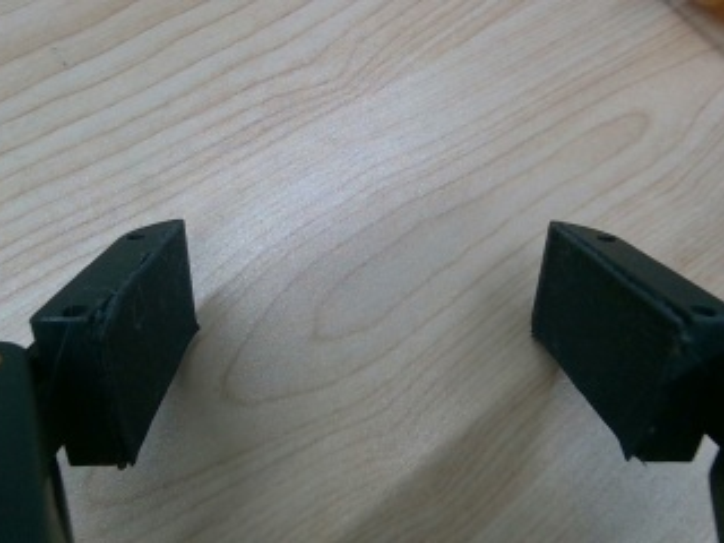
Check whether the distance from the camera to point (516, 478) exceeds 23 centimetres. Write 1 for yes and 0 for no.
0
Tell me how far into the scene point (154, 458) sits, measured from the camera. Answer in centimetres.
9.0 centimetres
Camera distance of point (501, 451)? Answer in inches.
3.8 inches
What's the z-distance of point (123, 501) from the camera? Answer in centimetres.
8.7 centimetres
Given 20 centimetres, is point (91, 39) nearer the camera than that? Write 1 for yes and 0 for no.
1
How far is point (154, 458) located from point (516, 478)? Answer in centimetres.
6.8 centimetres
